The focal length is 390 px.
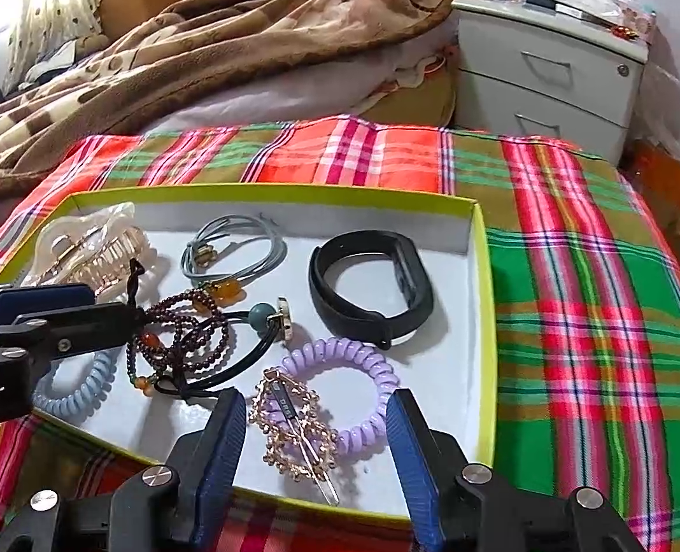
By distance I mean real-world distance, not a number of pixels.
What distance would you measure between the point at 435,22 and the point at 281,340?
2.488ft

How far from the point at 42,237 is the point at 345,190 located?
179 millimetres

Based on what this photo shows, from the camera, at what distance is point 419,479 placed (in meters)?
0.08

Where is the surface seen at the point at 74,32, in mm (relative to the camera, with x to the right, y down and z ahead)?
(-1597, -1571, 1667)

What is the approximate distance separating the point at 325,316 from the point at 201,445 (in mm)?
97

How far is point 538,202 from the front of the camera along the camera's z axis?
239mm

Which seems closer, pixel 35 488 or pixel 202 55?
pixel 35 488

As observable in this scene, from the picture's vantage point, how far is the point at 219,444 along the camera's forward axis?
0.09 metres

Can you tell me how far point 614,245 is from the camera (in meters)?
0.21

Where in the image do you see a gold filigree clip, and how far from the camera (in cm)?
(293, 429), 13.6 cm

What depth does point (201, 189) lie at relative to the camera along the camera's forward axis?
8.74 inches

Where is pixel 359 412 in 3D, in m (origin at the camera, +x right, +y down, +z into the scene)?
(0.008, 0.054, 0.149)

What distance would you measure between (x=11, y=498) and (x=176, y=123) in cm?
48.5

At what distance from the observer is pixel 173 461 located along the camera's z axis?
77 millimetres

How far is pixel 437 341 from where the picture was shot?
0.561ft

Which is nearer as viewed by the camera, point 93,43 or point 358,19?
point 358,19

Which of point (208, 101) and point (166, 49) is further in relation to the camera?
point (166, 49)

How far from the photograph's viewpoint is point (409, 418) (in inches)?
3.88
